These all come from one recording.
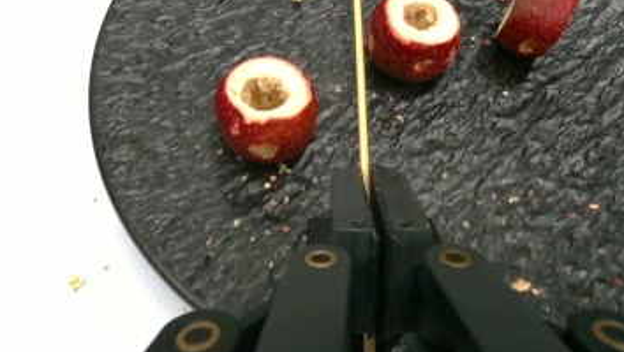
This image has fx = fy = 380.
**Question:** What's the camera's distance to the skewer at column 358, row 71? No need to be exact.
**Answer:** approximately 13 centimetres

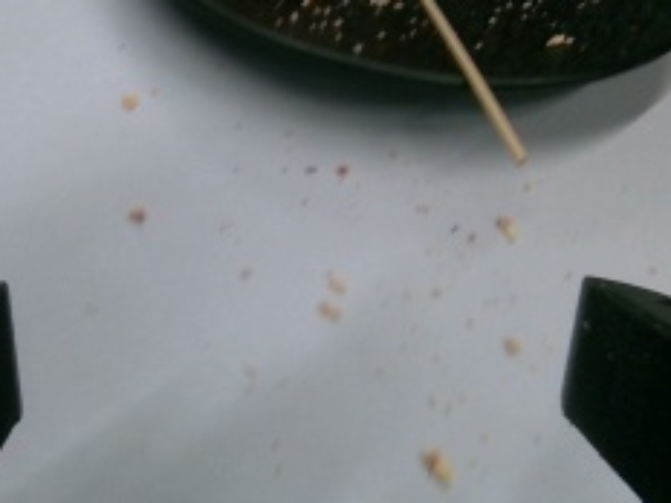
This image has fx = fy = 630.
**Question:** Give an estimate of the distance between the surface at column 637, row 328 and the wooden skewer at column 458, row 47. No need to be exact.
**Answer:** approximately 12 centimetres

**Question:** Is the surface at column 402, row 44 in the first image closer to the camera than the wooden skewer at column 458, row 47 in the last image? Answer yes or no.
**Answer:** yes

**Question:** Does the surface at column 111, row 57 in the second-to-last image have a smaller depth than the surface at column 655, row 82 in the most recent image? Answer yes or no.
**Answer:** yes

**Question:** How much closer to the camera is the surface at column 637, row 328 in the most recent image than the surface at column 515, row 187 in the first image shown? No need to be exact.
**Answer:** 3 centimetres

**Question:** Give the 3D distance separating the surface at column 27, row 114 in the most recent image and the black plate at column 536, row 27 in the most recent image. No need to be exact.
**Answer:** approximately 16 centimetres

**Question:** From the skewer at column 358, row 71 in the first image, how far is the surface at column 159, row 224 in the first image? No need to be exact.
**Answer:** approximately 8 centimetres

